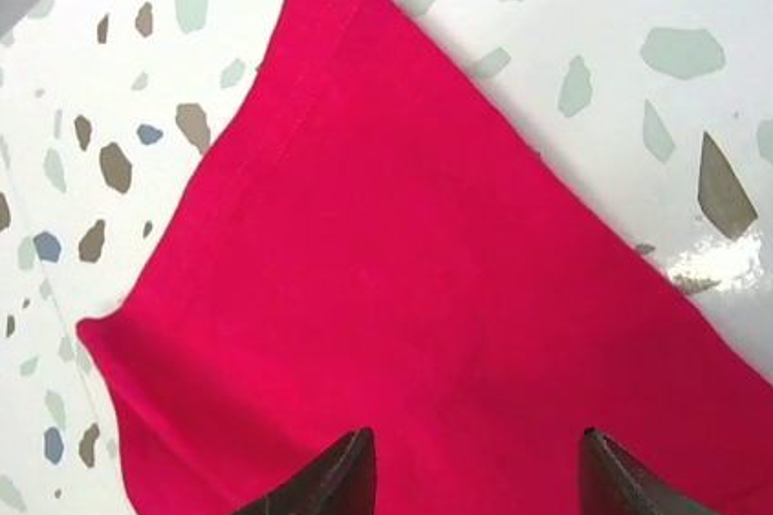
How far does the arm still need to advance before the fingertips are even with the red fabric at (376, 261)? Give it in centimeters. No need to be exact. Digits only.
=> 8
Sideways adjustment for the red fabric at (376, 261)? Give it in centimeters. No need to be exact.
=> 3 left
